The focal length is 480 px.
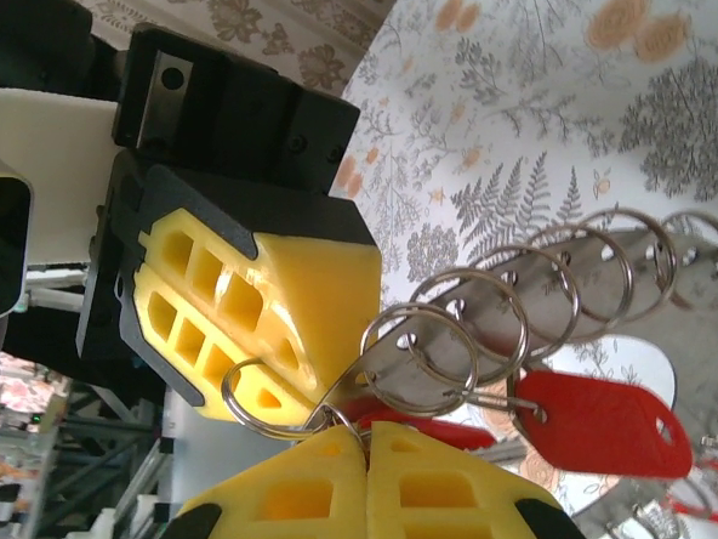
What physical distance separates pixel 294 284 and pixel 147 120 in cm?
7.2

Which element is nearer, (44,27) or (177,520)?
(177,520)

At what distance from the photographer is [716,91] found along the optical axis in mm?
236

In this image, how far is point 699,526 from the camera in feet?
0.63

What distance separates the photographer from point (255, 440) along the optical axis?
0.57 m

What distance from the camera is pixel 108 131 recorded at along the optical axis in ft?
0.43

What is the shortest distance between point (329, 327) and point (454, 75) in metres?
0.40

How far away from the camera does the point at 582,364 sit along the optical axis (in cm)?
25.4

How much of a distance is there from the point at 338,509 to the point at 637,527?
21.4cm

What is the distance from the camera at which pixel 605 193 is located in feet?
0.89

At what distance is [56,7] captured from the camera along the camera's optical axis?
16.2 centimetres

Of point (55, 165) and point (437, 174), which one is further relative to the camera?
point (437, 174)

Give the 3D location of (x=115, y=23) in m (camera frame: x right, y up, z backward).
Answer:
(-0.312, 0.315, -0.600)

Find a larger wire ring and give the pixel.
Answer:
(251, 406)

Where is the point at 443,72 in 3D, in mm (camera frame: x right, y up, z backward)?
(81, 190, -453)

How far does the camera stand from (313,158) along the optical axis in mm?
154

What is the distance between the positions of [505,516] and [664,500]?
7.81 inches
